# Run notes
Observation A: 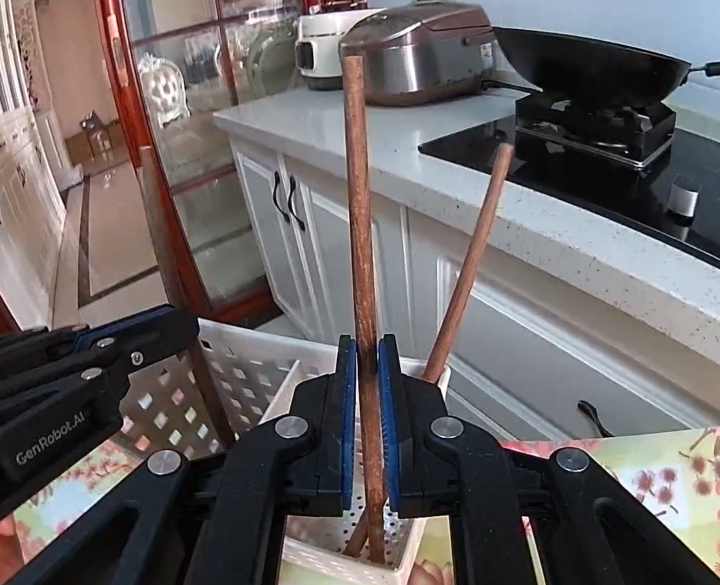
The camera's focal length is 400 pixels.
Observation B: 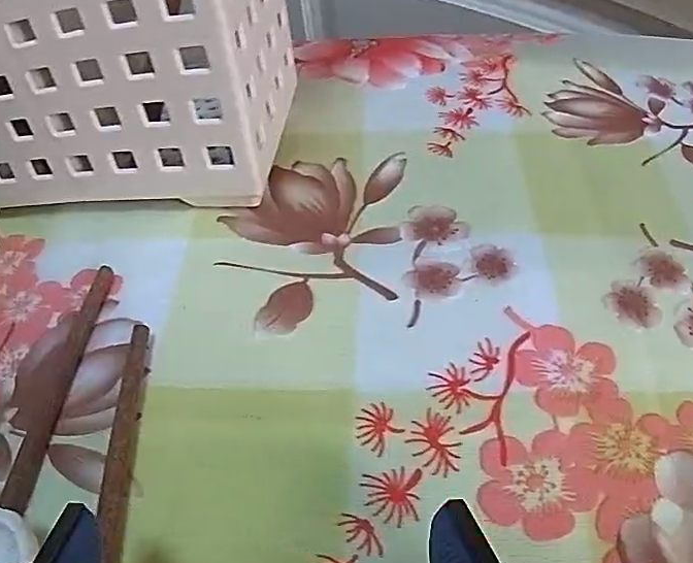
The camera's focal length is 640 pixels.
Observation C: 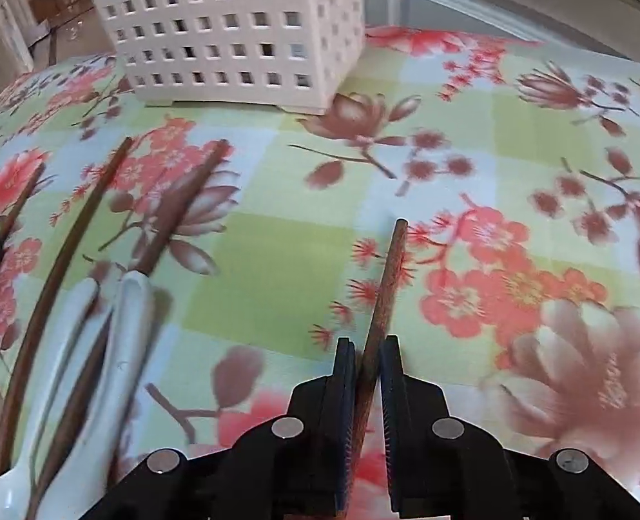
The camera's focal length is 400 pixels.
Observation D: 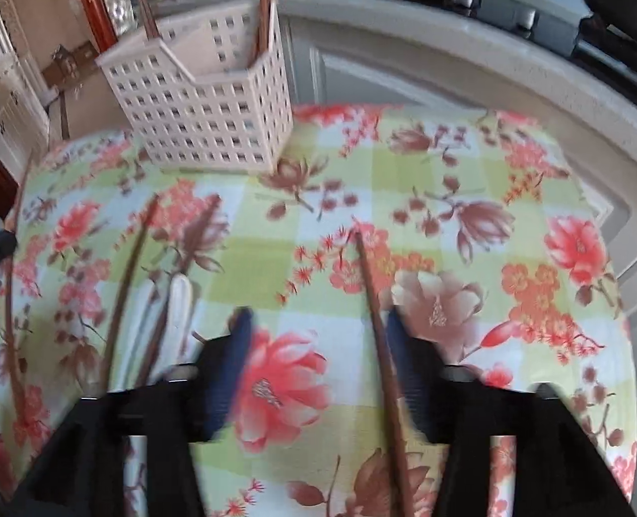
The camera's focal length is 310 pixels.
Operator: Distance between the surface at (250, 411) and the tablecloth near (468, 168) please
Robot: I get 27.4 cm.
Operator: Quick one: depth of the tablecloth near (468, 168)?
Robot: That's 26.5 cm.
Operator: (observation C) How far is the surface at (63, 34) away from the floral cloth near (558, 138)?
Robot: Approximately 455.0 cm.
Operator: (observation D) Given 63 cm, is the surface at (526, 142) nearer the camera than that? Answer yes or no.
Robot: yes
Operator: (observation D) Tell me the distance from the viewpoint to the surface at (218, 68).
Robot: 25.0 cm, roughly.
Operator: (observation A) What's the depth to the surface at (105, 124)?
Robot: The camera is 433.3 cm from the surface at (105, 124).
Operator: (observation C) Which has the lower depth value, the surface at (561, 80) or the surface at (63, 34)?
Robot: Looks like the surface at (561, 80).
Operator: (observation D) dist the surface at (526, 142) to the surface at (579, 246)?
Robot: I get 14.5 cm.
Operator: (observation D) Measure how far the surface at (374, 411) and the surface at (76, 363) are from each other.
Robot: 23.8 cm or so.
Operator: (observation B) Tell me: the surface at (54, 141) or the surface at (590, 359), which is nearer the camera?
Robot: The surface at (590, 359) is closer to the camera.
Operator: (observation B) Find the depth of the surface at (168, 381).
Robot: Approximately 16.6 cm.
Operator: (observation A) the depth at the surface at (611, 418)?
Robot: It's about 37.5 cm away.
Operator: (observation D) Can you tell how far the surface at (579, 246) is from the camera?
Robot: 20.8 cm.
